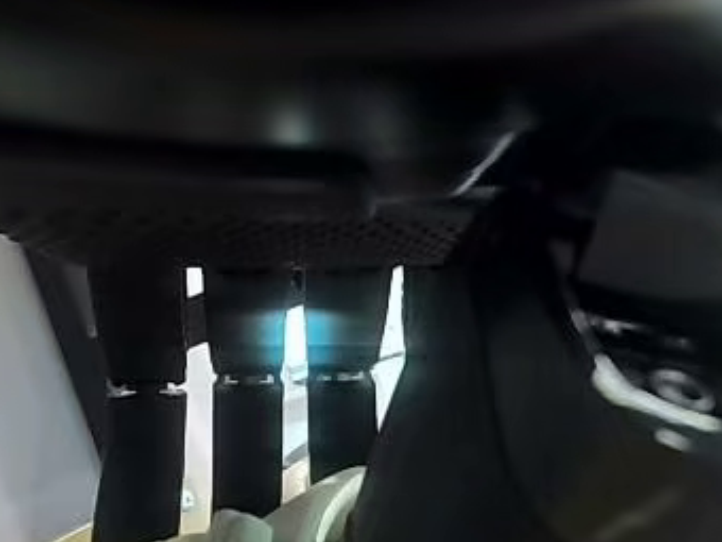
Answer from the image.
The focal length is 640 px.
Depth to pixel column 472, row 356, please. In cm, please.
6.3cm
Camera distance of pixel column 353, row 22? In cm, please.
5.1cm
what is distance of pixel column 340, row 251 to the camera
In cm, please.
7.6cm
